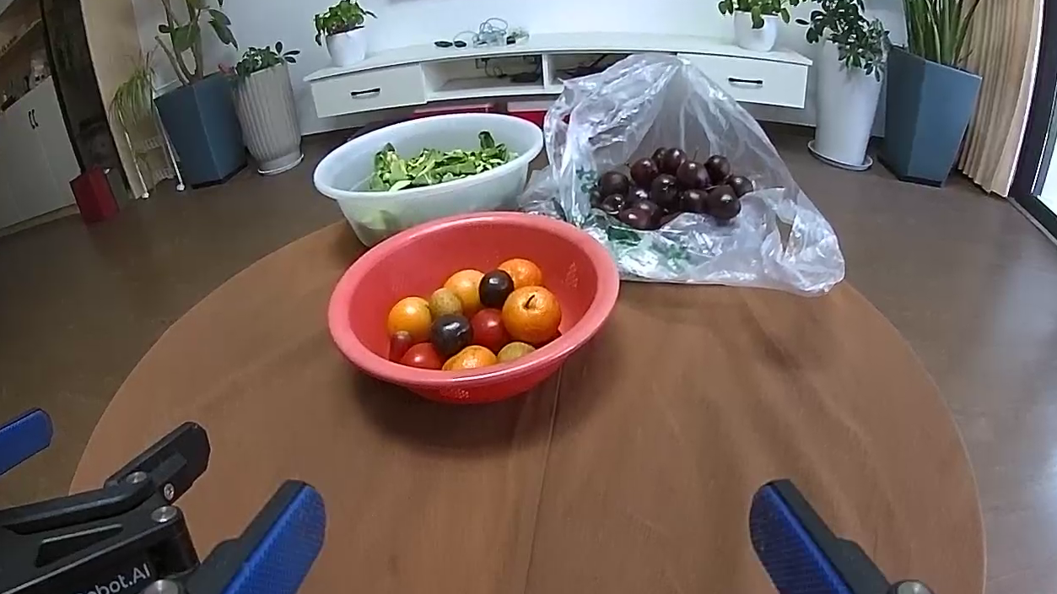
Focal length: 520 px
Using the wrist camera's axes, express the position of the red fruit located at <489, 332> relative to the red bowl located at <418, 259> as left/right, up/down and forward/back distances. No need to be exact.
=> Right: 6 centimetres, down: 6 centimetres, back: 5 centimetres
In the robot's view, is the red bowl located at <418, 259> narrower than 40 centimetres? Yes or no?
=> Yes
